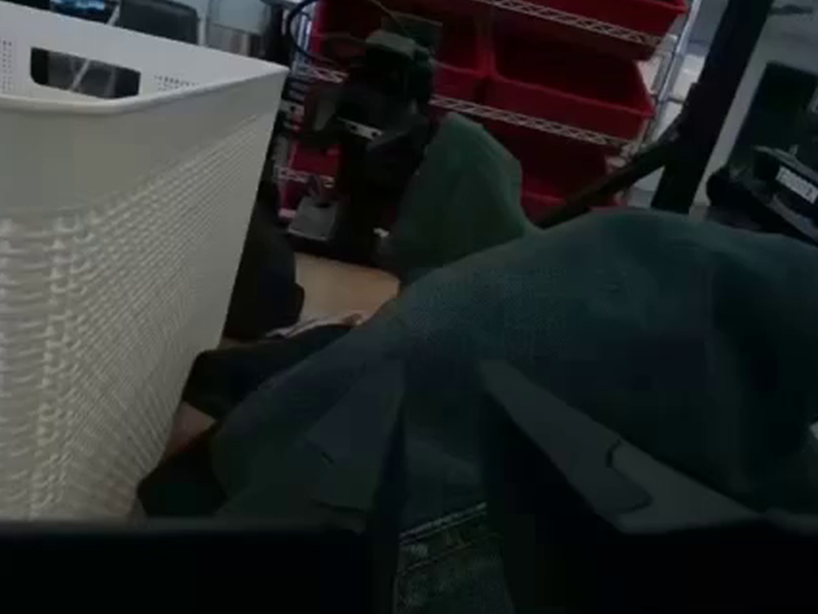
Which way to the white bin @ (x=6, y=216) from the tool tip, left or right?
Easy: left.
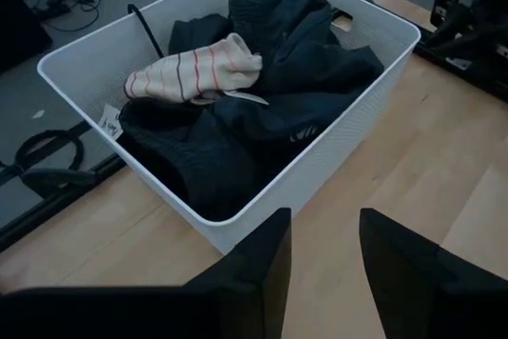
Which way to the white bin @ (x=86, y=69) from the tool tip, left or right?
Easy: left.
